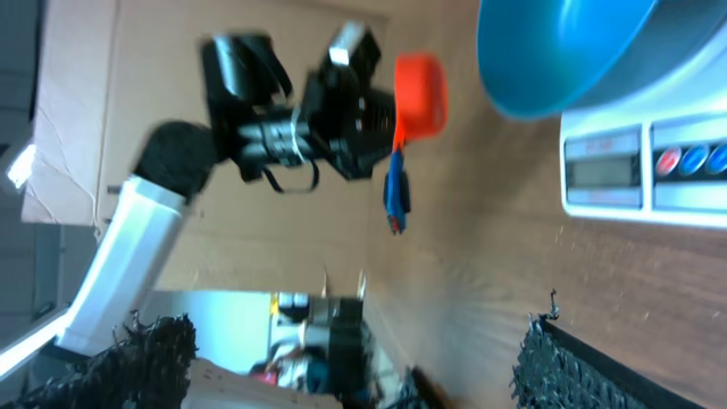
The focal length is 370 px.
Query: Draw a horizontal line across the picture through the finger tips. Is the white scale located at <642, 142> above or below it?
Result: Above.
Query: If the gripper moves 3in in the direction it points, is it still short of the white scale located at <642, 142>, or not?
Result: Yes.
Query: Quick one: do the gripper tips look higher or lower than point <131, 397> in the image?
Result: Higher.
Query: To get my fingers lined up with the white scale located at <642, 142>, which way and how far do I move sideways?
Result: Right by 18.0cm.
